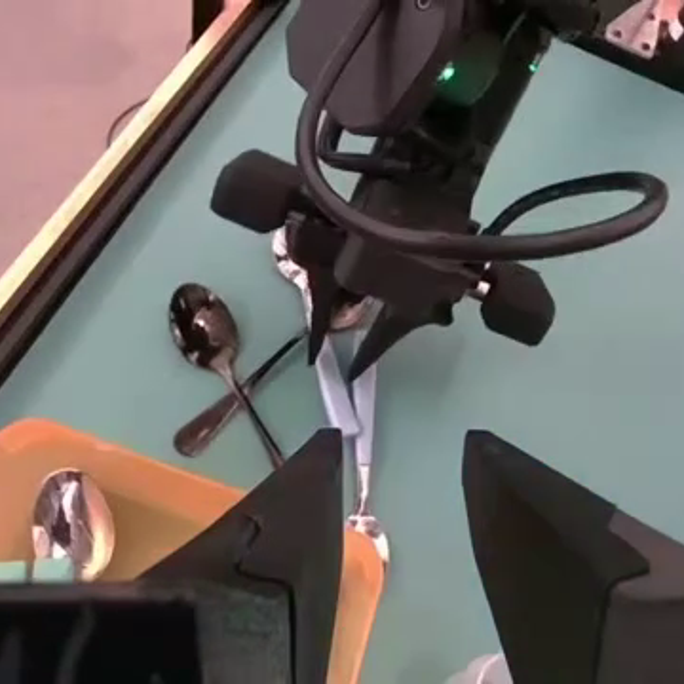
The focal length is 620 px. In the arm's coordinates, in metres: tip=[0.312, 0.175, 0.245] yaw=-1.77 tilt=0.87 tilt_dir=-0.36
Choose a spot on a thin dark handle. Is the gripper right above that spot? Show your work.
Thin dark handle: at (196, 436)
Spot straight below the gripper: (289, 611)
Offset right in the picture ≈ -0.057 m
Offset up in the picture ≈ 0.092 m
Picture right, in the arm's axes = (cos(yaw), sin(yaw)) = (cos(-1.77), sin(-1.77)) = (-0.198, -0.980)
Picture up, in the arm's axes = (-sin(yaw), cos(yaw)) = (0.980, -0.198)
Move = offset right · picture right + offset up · picture up = -0.057 · (-0.198, -0.980) + 0.092 · (0.980, -0.198) = (0.101, 0.038) m
Goal = tip + move = (0.312, 0.175) + (0.101, 0.038) = (0.413, 0.213) m
Length of the move = √(0.101² + 0.038²) = 0.108 m
Lined up (within 0.02 m)? 0.108 ≥ 0.02, so no
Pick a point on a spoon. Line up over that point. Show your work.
Spoon: at (73, 519)
Spot straight below the gripper: (289, 611)
Offset right in the picture ≈ -0.110 m
Offset up in the picture ≈ 0.037 m
Picture right, in the arm's axes = (cos(yaw), sin(yaw)) = (cos(-1.77), sin(-1.77)) = (-0.198, -0.980)
Picture up, in the arm's axes = (-sin(yaw), cos(yaw)) = (0.980, -0.198)
Move = offset right · picture right + offset up · picture up = -0.110 · (-0.198, -0.980) + 0.037 · (0.980, -0.198) = (0.058, 0.100) m
Goal = tip + move = (0.312, 0.175) + (0.058, 0.100) = (0.370, 0.275) m
Length of the move = √(0.058² + 0.100²) = 0.116 m
Already lined up (within 0.02 m)? 0.116 ≥ 0.02, so no
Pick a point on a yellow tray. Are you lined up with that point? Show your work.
Yellow tray: at (166, 502)
Spot straight below the gripper: (289, 611)
Offset right in the picture ≈ -0.067 m
Offset up in the picture ≈ 0.048 m
Picture right, in the arm's axes = (cos(yaw), sin(yaw)) = (cos(-1.77), sin(-1.77)) = (-0.198, -0.980)
Picture up, in the arm's axes = (-sin(yaw), cos(yaw)) = (0.980, -0.198)
Move = offset right · picture right + offset up · picture up = -0.067 · (-0.198, -0.980) + 0.048 · (0.980, -0.198) = (0.060, 0.056) m
Goal = tip + move = (0.312, 0.175) + (0.060, 0.056) = (0.372, 0.231) m
Length of the move = √(0.060² + 0.056²) = 0.082 m
Lined up (within 0.02 m)? 0.082 ≥ 0.02, so no
